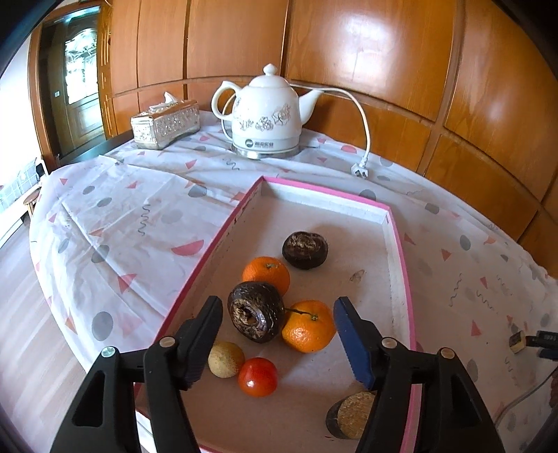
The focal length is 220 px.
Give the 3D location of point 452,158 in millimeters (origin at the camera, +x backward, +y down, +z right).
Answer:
(-339, -193, 402)

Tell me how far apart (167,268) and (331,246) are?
7.26 inches

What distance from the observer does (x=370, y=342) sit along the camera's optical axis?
0.234ft

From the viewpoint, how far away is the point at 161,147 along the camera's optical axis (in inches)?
17.80

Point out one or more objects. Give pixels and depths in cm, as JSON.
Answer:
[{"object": "white patterned tablecloth", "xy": [139, 216], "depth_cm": 26.3}, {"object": "silver tissue box", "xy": [165, 124], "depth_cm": 42.8}, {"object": "small pale yellow fruit", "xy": [226, 359], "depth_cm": 12.7}, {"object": "red tomato", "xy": [258, 376], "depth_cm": 11.7}, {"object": "white electric kettle", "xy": [266, 115], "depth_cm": 35.2}, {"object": "pink-rimmed shallow tray", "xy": [397, 251], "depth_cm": 21.5}]

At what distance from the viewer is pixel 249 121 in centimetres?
36.4

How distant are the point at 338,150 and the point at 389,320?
398 mm

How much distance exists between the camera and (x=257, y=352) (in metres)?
0.15

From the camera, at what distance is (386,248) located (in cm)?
24.9

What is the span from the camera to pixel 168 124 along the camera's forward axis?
436 millimetres

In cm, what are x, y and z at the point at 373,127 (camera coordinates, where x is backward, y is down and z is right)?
(-40.6, -26.6, 22.1)

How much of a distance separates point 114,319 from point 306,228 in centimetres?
24.1

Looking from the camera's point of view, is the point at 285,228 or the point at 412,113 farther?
the point at 412,113

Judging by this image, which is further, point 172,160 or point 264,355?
point 172,160

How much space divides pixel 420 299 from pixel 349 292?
0.316ft

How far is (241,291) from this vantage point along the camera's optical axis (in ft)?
0.49

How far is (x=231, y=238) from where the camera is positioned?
0.23 m

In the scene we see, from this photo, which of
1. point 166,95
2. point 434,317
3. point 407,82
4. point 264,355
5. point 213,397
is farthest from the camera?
point 166,95
